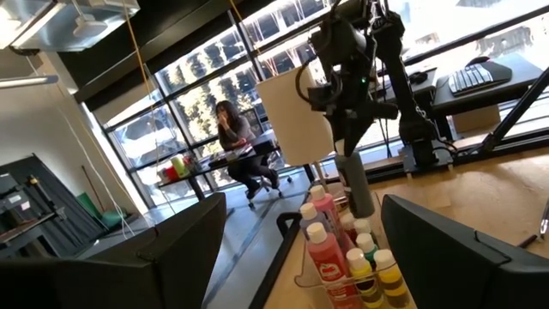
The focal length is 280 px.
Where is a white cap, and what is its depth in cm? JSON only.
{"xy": [315, 228], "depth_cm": 44.2}
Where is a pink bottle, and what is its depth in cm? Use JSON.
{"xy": [322, 247], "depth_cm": 43.4}
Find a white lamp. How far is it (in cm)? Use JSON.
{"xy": [302, 129], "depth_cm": 74.1}
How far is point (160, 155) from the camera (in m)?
4.46
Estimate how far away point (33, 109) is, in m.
4.02
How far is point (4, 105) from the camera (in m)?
3.81
